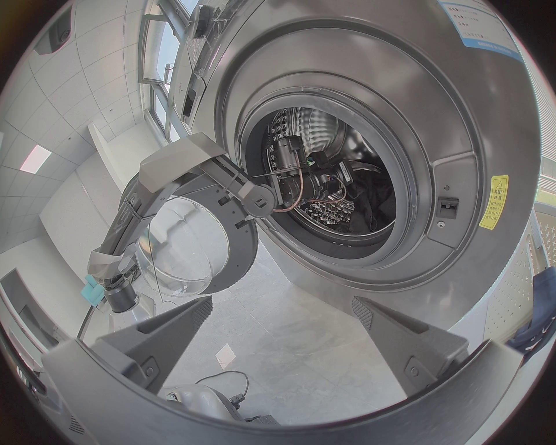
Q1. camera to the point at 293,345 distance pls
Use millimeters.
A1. 440 mm.

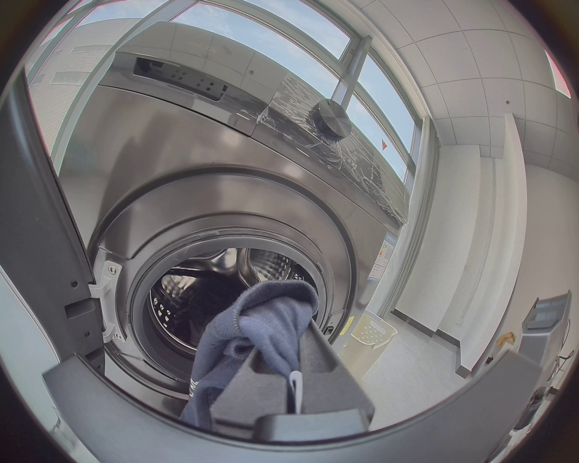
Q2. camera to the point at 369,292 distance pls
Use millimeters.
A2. 320 mm.

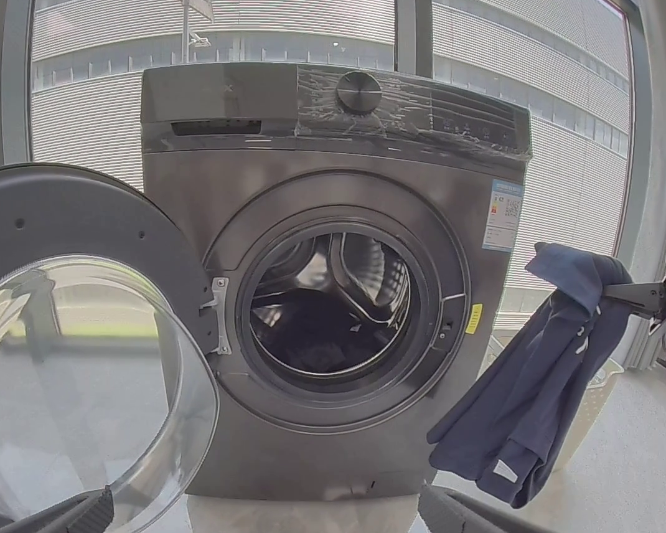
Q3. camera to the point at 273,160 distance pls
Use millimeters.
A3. 428 mm.

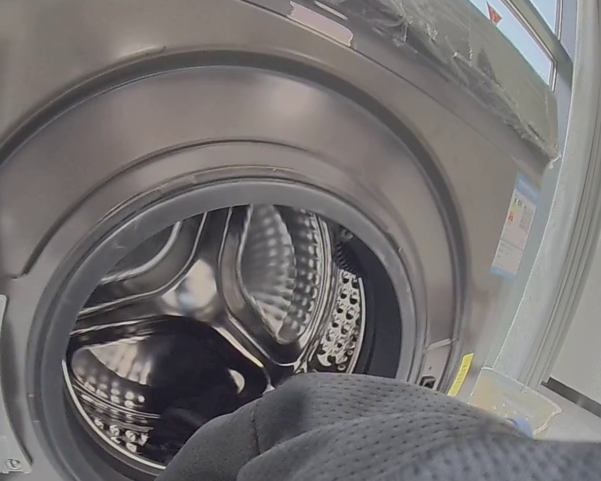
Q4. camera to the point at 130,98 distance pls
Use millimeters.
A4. 170 mm.

